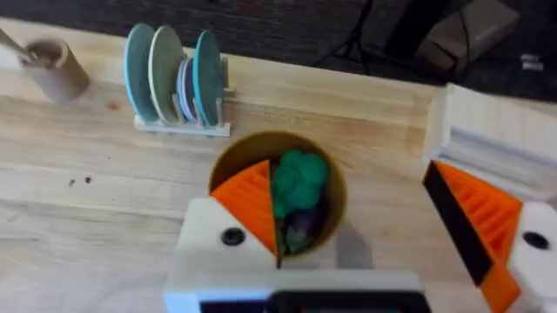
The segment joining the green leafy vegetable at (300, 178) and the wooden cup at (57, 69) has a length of 0.33m.
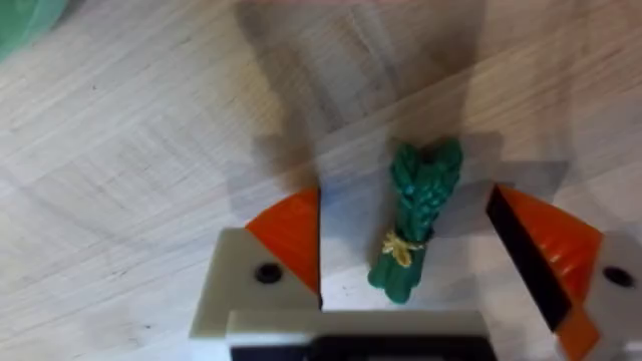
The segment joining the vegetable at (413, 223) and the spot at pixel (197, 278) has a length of 0.14m.
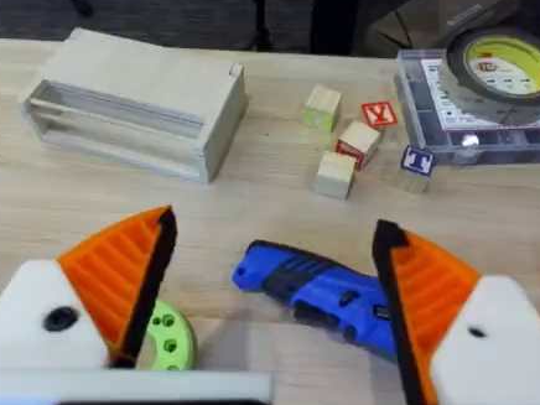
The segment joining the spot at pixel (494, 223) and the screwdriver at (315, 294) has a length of 0.19m.
